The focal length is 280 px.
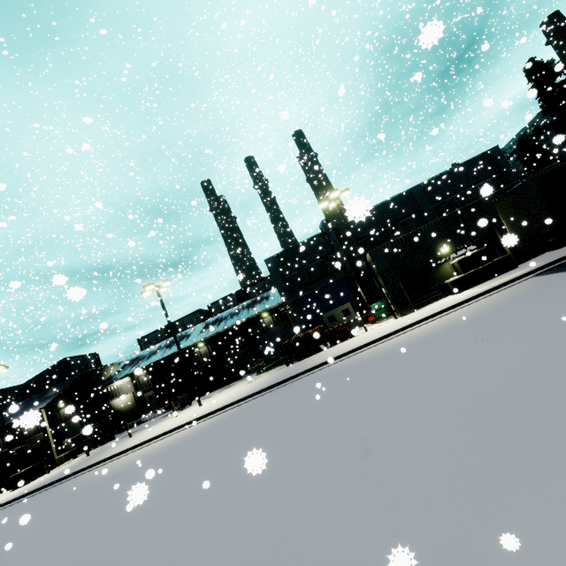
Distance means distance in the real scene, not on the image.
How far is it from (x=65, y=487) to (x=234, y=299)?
27366 millimetres

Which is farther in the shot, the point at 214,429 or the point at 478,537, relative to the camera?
the point at 214,429

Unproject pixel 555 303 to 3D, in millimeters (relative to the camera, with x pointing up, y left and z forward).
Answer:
(-616, -8089, 8391)

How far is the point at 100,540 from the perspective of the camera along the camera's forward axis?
6.47 meters

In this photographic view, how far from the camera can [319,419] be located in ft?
25.5

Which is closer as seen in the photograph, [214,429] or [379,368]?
[379,368]

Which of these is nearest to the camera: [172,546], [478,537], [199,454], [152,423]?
[478,537]

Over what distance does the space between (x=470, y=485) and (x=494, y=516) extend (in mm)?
521

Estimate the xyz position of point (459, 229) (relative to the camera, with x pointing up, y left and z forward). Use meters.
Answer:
(3.65, -12.04, 19.31)

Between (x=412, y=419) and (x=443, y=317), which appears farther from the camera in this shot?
(x=443, y=317)

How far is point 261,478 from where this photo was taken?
5.91m

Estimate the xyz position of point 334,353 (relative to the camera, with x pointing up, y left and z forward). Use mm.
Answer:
(-4161, -3062, 16750)

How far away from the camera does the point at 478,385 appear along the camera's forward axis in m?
5.62

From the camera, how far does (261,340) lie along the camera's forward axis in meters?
36.4

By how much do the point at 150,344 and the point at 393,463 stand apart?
43.6m

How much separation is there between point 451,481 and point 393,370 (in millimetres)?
5800

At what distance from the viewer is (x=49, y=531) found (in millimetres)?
8797

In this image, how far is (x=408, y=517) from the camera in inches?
128

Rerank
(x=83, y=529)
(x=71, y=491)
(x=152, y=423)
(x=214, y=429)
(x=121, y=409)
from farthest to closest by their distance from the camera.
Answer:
(x=121, y=409), (x=152, y=423), (x=71, y=491), (x=214, y=429), (x=83, y=529)

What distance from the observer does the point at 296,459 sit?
5992 mm

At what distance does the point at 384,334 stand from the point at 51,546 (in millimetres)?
14433

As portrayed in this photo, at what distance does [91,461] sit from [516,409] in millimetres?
23330

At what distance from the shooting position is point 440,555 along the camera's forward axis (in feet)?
8.76
